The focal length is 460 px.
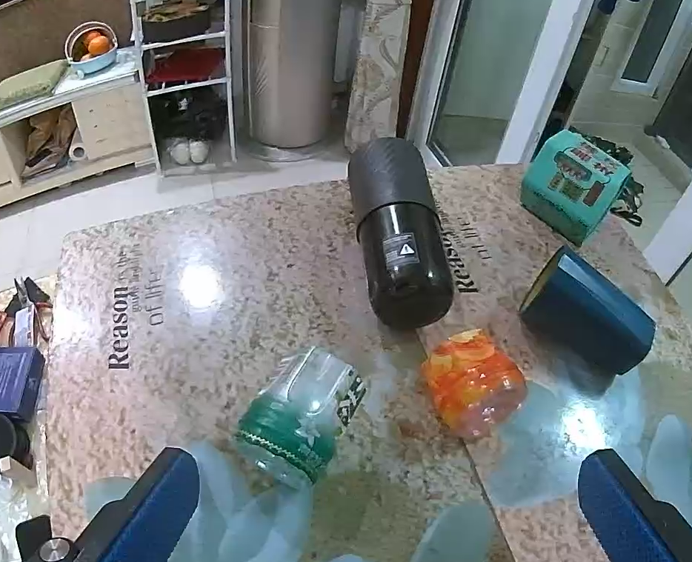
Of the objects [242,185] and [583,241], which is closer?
[583,241]

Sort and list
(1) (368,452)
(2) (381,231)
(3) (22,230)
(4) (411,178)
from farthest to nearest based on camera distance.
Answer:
(3) (22,230)
(4) (411,178)
(2) (381,231)
(1) (368,452)

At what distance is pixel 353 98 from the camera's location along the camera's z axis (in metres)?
1.598

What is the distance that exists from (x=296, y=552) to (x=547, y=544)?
0.180m

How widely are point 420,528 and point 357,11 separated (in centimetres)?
170.8

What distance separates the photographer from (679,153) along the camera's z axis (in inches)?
80.42

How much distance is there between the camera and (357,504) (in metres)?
0.285

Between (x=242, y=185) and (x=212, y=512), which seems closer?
(x=212, y=512)

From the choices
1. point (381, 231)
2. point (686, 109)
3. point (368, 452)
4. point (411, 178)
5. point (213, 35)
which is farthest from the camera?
point (686, 109)

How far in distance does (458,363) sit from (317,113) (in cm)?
157.1

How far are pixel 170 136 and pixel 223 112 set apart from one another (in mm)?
229

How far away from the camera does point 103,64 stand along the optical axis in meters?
1.352

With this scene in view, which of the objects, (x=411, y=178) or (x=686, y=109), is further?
(x=686, y=109)

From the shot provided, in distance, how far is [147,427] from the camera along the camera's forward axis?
0.309 metres

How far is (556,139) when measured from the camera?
0.429m

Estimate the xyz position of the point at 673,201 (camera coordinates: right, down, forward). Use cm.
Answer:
(163.1, -44.6, 184.5)

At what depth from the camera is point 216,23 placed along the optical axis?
132.5cm

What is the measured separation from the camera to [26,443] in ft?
2.936

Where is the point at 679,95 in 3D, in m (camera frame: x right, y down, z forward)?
(1.855, -1.131, 1.936)

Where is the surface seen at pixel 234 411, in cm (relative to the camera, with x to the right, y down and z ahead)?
(-8.5, 9.5, 32.3)

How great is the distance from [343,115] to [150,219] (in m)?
1.559

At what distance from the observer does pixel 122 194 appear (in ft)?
5.145

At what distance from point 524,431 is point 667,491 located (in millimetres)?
150
